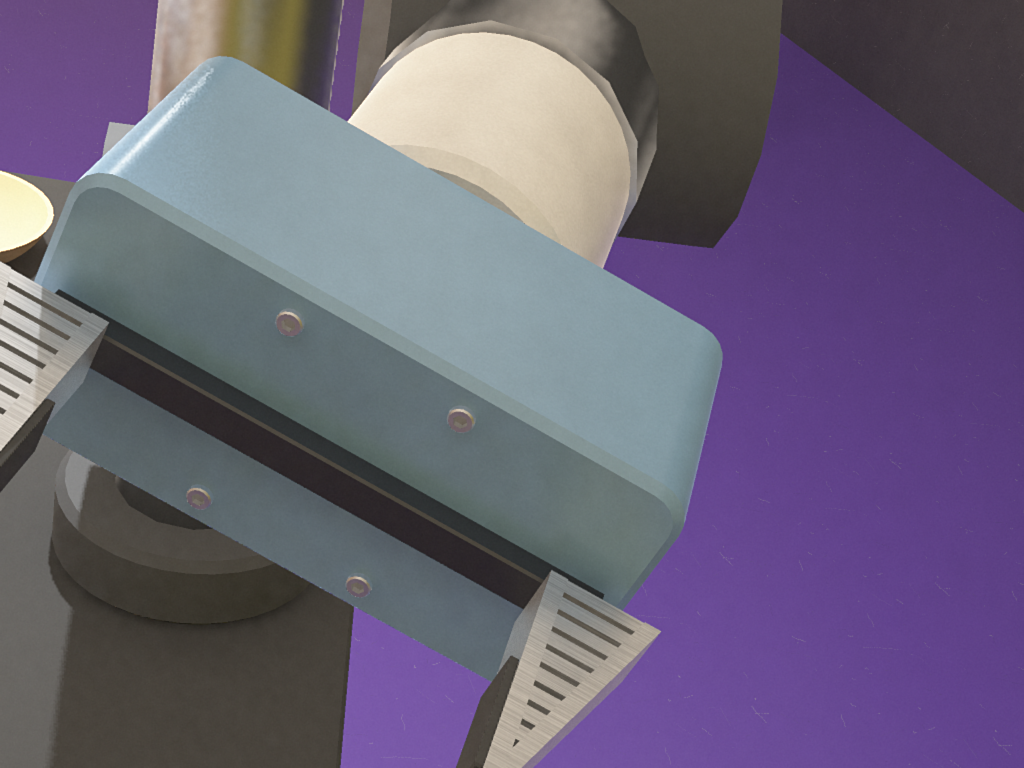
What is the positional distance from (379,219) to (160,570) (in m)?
0.44

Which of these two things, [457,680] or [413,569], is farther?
[457,680]

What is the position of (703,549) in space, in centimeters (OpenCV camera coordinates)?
(24.3, 21.0, 219.3)

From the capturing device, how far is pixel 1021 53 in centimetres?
333.8

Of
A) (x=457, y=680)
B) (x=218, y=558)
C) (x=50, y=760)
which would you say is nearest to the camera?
(x=50, y=760)

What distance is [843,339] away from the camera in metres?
2.76

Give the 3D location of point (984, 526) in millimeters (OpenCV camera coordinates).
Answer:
(646, 195, 2366)

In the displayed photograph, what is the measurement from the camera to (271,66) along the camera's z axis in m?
0.66

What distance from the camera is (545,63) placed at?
1.302ft

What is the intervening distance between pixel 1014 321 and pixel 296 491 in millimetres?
2771

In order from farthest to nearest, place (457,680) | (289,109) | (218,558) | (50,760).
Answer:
(457,680) > (218,558) > (50,760) > (289,109)

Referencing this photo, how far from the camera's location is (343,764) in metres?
1.75

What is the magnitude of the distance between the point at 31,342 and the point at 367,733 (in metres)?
1.55

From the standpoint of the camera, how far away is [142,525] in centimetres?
74.2

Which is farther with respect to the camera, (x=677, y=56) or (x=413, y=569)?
(x=677, y=56)

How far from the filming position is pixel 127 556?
2.388 feet

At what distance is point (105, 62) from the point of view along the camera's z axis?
3.13 m

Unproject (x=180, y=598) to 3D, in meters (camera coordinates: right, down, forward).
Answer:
(-0.141, 0.091, 0.734)

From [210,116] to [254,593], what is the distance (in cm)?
45.0

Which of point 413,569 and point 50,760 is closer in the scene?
point 413,569

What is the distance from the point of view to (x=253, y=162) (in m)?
0.32

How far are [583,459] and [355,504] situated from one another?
42mm

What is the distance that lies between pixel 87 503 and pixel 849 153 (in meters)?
2.88
